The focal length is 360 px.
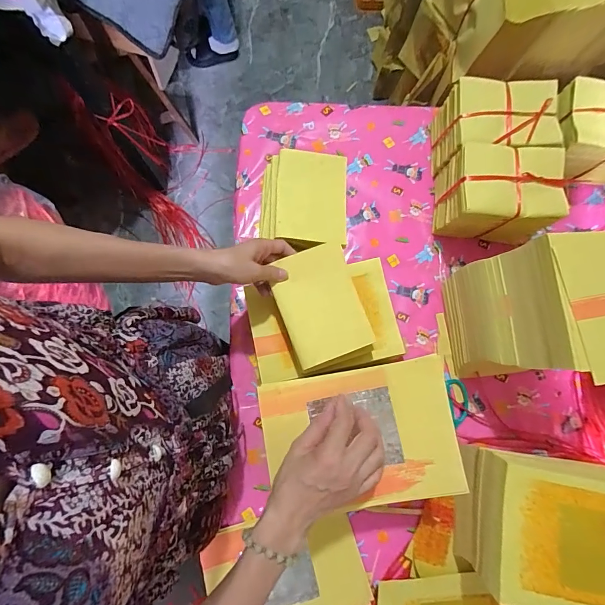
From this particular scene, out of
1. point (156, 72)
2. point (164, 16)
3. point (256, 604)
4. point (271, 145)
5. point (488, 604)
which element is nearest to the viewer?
point (256, 604)

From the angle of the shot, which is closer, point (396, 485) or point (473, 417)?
point (396, 485)

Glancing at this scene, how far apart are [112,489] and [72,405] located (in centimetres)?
6.3

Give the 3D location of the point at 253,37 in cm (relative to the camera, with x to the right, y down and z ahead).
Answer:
(-21.7, -118.0, 160.2)

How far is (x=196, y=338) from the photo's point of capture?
522 mm

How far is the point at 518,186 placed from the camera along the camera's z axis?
565 mm

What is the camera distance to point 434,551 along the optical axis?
0.566 metres

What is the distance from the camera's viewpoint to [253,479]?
0.583 meters

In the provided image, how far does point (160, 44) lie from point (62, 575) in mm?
1176

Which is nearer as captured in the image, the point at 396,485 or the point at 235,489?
the point at 396,485

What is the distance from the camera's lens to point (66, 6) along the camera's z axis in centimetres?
91.7

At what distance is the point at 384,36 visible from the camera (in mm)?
1470

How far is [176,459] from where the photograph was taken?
32.1 cm

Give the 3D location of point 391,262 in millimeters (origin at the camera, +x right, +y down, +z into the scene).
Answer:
(167, -74, 673)

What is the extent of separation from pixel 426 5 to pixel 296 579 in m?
1.118

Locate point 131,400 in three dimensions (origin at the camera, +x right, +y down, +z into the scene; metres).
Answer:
(-0.135, 0.077, 0.284)

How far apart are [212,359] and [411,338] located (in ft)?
1.158

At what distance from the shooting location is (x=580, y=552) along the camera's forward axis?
0.437 meters

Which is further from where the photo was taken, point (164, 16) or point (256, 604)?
point (164, 16)

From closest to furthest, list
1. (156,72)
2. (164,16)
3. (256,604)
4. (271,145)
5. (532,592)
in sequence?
(256,604) < (532,592) < (271,145) < (164,16) < (156,72)

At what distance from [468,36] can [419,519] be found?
90.8 centimetres

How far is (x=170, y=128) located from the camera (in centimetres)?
149.4

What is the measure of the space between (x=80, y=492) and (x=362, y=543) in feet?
1.679
